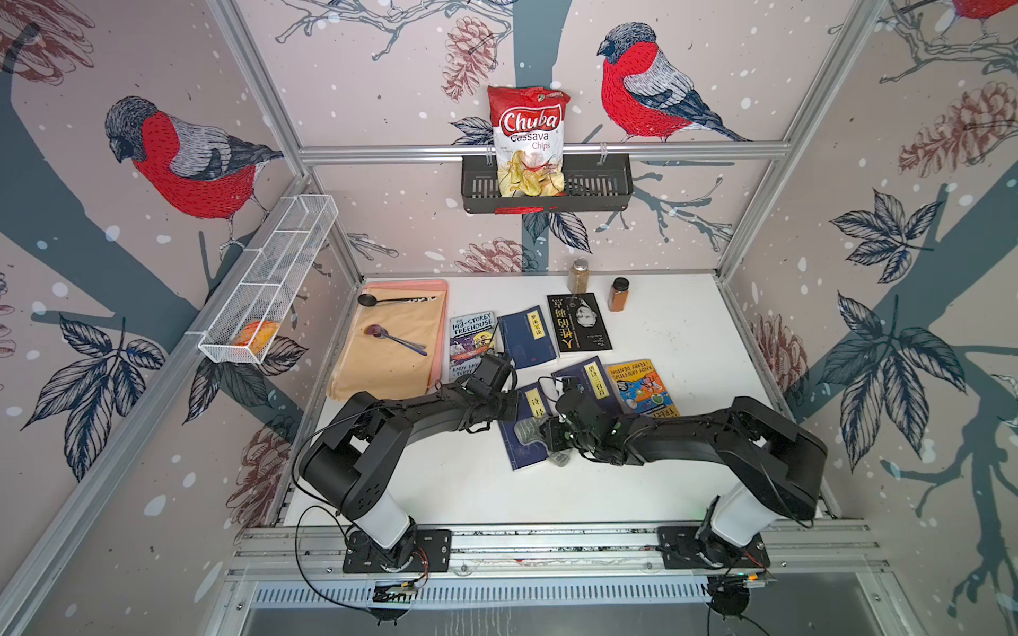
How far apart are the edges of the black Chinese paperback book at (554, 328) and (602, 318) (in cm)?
14.5
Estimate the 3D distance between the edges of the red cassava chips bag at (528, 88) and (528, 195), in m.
0.223
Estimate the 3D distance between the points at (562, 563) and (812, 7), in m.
1.180
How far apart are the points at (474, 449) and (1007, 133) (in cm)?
102.6
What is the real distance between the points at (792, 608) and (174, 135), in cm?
135.5
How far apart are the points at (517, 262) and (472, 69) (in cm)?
56.7
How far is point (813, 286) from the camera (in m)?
0.900
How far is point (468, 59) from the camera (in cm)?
82.9
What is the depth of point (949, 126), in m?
0.609
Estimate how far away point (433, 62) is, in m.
0.824
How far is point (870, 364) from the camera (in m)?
0.762
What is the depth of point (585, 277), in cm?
112.9
